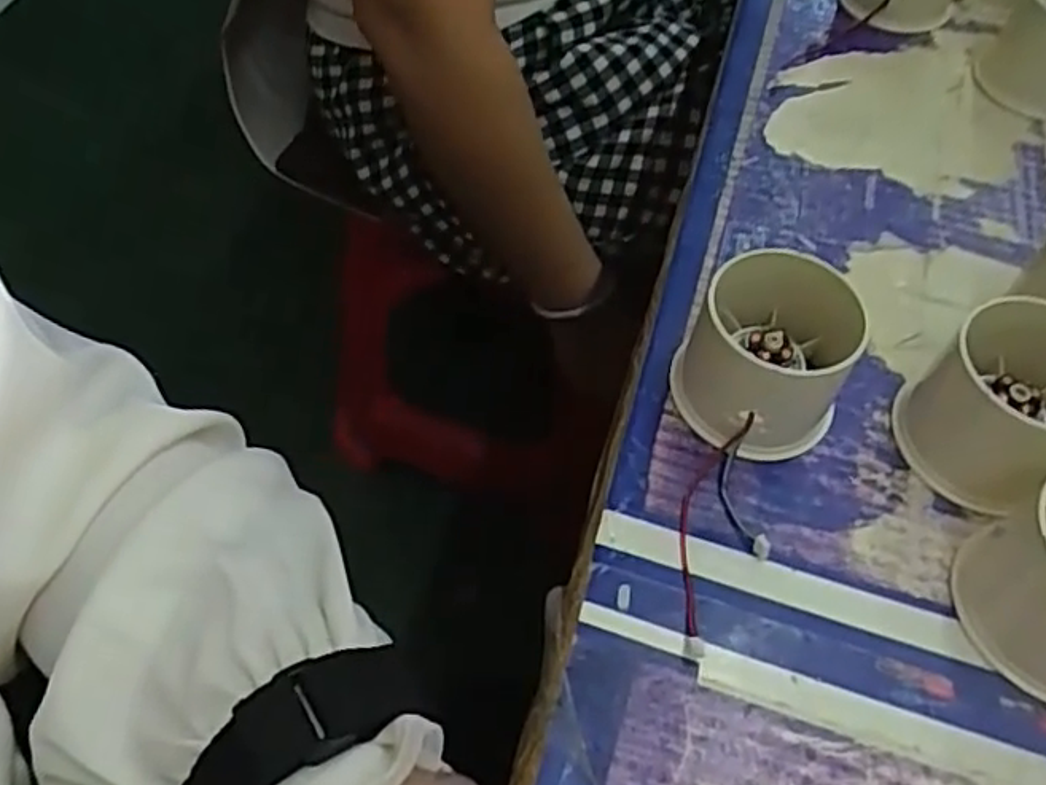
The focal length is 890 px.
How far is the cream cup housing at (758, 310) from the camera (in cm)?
30.3
